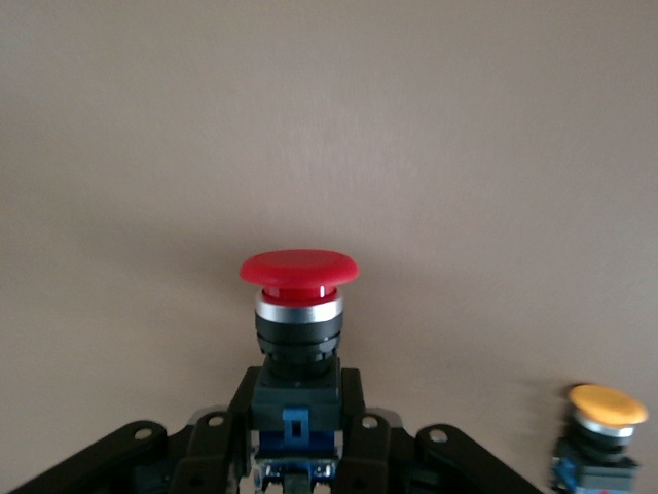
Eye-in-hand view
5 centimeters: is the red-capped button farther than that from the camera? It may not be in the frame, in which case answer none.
Yes

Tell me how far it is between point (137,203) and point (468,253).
~21.0 centimeters

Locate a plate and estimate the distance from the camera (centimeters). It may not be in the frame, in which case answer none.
none

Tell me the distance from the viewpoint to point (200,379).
~26.0 centimeters

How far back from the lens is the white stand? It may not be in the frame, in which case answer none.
none

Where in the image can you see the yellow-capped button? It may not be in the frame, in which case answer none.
(606,407)

